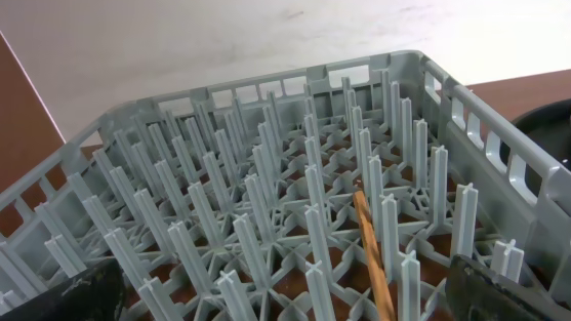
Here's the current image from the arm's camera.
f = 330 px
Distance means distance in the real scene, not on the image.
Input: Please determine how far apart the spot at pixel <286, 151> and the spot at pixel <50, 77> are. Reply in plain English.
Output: ~48.9 cm
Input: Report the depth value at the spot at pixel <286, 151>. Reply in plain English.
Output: 48.7 cm.
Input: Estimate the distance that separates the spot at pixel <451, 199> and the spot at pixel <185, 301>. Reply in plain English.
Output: Estimated: 27.1 cm.
